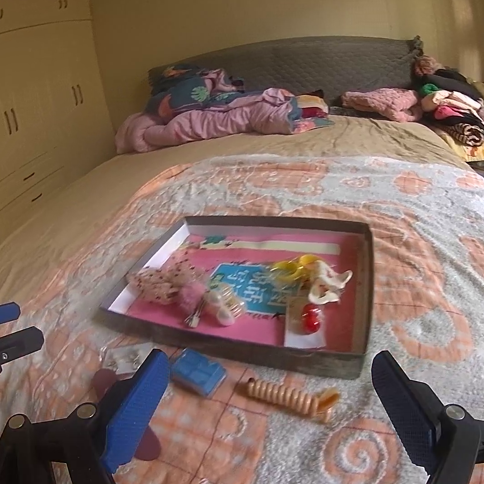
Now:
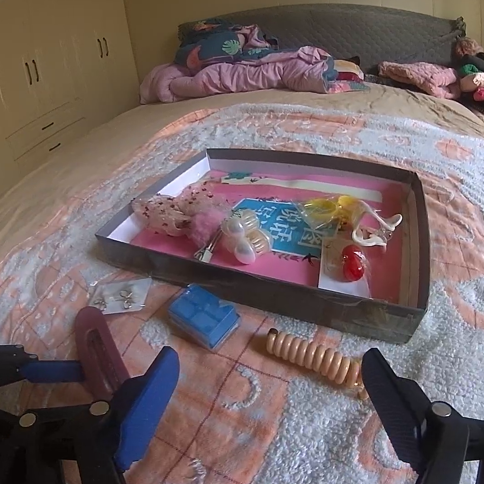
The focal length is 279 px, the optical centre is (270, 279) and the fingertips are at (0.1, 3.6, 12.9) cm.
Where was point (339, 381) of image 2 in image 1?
[304, 412]
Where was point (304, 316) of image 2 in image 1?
[276, 365]
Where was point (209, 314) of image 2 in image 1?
[202, 371]
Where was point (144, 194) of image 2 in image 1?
[135, 266]
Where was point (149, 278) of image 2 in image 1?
[150, 342]
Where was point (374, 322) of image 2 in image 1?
[329, 365]
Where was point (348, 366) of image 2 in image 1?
[310, 400]
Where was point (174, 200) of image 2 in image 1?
[162, 272]
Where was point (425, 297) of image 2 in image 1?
[367, 343]
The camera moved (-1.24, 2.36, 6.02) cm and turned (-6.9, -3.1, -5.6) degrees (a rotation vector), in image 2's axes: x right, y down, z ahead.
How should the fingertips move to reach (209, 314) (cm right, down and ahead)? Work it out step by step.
Match in image 1: (202, 371)
Lens distortion: too large to triangulate
Estimated depth ~ 18.0 cm
Right of the camera = (x - centre x) * depth / focal length = (209 - 270) * 18.0 / 279 = -3.9 cm
Down from the camera = (y - centre y) * depth / focal length = (314 - 279) * 18.0 / 279 = 2.3 cm
From the fingertips = (right, down, depth) - fingertips = (-3.9, 2.3, 18.0) - (0.1, 3.6, 12.9) = (-4.0, -1.3, 5.1) cm
Would the fingertips close on that exact spot? no
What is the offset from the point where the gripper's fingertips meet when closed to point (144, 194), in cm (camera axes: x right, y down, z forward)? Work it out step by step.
Match in image 1: (135, 266)
Lens distortion: too large to triangulate
Estimated depth ~ 29.7 cm
Right of the camera ~ -15.0 cm
Down from the camera ~ -10.1 cm
From the fingertips = (right, down, depth) - fingertips = (-15.0, -10.1, 29.7) - (0.1, 3.6, 12.9) = (-15.1, -13.7, 16.8) cm
Would the fingertips close on that exact spot? no
